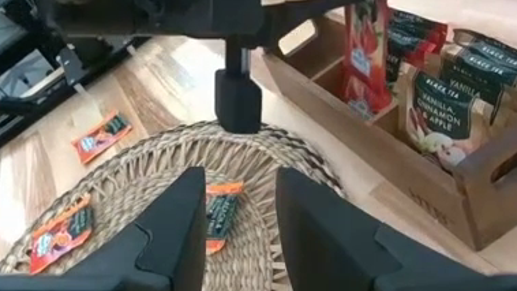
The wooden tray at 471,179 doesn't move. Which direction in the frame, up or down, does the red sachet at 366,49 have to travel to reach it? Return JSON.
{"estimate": "down"}
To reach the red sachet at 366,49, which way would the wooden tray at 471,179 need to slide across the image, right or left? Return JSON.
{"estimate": "left"}
